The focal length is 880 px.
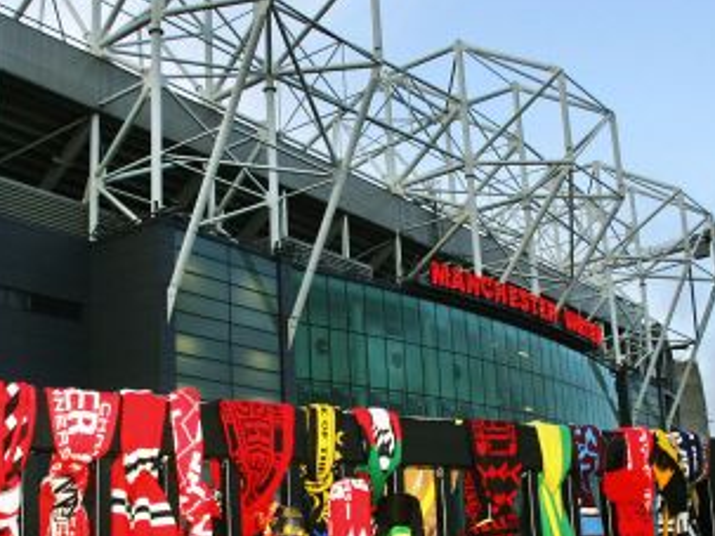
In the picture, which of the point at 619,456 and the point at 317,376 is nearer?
the point at 619,456

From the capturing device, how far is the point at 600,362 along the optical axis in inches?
2147

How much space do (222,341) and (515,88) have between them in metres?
23.0

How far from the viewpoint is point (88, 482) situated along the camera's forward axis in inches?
117

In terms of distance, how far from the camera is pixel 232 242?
3122 centimetres

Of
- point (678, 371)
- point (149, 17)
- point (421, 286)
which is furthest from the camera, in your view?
point (678, 371)

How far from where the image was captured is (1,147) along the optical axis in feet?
112

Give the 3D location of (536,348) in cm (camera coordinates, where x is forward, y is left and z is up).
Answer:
(4677, -913, -422)

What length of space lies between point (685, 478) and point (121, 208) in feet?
92.7

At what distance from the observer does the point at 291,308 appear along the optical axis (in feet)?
108

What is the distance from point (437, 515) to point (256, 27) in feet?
79.2

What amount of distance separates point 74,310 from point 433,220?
24.4 meters

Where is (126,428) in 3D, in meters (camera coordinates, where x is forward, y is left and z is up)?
(3.00, 0.82, -0.56)

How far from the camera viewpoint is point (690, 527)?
173 inches

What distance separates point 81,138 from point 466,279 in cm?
1794

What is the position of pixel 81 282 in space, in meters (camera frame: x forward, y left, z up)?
(29.58, 9.56, -0.45)

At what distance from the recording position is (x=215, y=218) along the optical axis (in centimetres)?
3030

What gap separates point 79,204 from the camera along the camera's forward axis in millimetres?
32534

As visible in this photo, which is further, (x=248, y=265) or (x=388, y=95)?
(x=388, y=95)

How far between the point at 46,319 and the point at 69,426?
26819mm

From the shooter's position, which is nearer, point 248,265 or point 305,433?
point 305,433

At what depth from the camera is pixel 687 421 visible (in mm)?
74891

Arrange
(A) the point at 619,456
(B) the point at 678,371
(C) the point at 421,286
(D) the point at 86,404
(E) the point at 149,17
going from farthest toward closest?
(B) the point at 678,371 > (C) the point at 421,286 > (E) the point at 149,17 > (A) the point at 619,456 > (D) the point at 86,404
